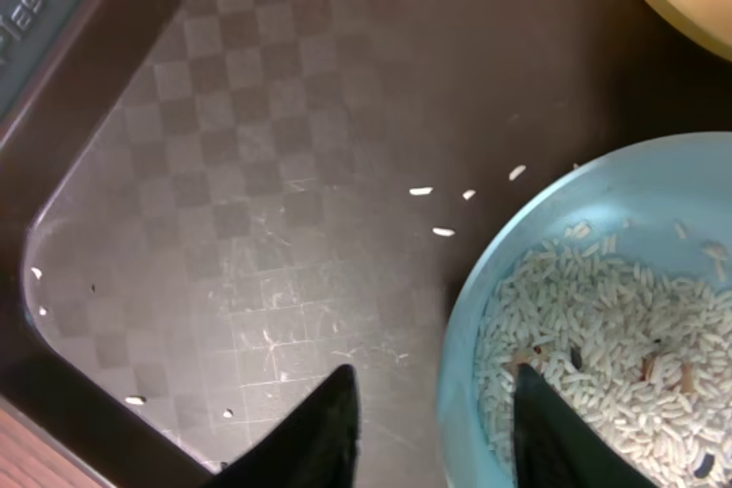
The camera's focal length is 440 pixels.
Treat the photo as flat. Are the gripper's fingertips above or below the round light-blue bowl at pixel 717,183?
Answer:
Below
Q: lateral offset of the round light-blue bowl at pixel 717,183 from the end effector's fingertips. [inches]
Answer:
Right: 2.8 inches
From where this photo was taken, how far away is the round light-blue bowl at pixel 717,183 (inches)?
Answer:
4.3 inches
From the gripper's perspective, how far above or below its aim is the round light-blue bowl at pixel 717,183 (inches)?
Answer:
Up: 1.5 inches
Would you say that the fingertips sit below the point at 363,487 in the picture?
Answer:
No
